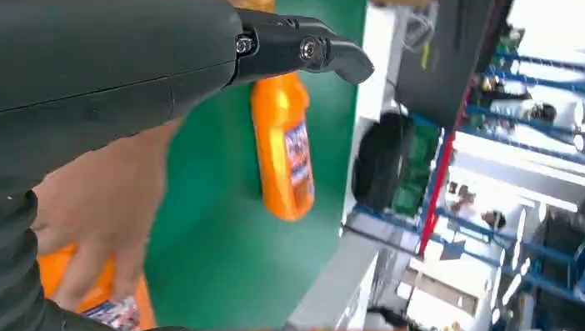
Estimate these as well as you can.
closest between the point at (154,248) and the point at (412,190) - The point at (154,248)
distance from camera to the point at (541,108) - 415.7 centimetres
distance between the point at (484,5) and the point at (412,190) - 247.4 centimetres
